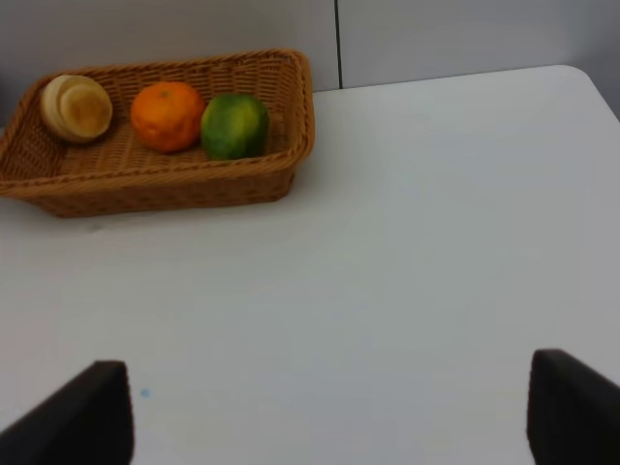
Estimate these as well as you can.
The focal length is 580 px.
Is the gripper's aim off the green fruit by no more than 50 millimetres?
Nope.
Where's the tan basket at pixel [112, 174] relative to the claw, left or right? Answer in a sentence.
To center on the tan basket, the arm must translate left.
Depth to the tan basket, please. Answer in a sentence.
The range from the camera to the tan basket is 503 millimetres.
